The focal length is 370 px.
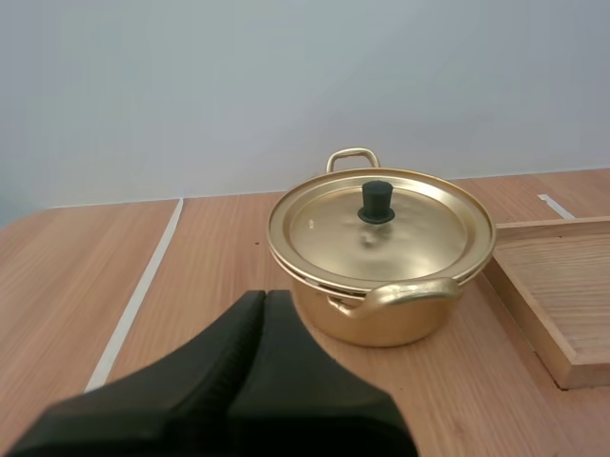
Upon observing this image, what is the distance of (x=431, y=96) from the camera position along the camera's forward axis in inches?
17.40

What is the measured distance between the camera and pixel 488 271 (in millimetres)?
334

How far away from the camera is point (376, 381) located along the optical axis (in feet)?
0.828

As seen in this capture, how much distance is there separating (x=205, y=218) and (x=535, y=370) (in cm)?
36.6

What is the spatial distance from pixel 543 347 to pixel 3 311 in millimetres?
445

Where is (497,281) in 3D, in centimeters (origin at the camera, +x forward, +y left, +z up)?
(31.9, -16.0, -4.7)

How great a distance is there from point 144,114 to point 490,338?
430 millimetres

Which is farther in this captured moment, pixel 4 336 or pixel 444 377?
pixel 4 336

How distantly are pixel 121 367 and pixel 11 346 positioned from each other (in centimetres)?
10.4

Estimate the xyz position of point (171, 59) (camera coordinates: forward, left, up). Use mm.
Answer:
(406, 156, 186)

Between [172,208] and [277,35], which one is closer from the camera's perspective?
[277,35]

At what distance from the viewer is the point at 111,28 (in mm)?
386

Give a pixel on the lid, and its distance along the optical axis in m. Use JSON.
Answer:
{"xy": [319, 229], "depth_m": 0.283}

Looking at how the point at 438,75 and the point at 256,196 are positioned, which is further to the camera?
the point at 256,196

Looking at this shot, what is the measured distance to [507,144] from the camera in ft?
1.570

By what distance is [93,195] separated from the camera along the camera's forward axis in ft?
1.619

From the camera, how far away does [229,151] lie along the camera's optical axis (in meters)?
0.468

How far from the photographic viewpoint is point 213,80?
0.421 m
